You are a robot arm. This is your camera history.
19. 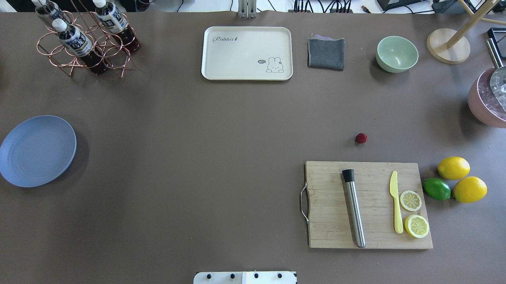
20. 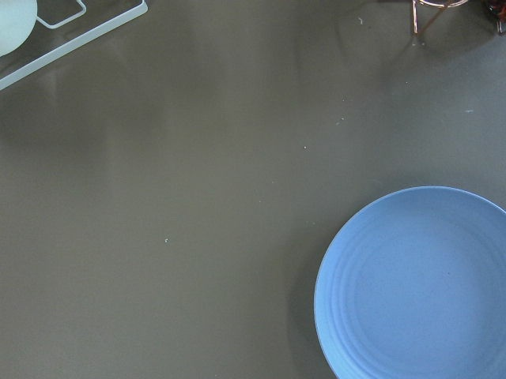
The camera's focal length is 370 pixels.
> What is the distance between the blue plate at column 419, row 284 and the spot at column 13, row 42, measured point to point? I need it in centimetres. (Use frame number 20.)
Estimated: 43.0cm.
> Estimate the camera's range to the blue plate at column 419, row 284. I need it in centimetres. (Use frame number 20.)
That's 37.3cm.
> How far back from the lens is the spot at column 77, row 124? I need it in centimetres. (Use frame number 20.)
It's about 38.7cm away.
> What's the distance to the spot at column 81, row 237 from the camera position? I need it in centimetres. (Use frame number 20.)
Estimated at 38.0cm.
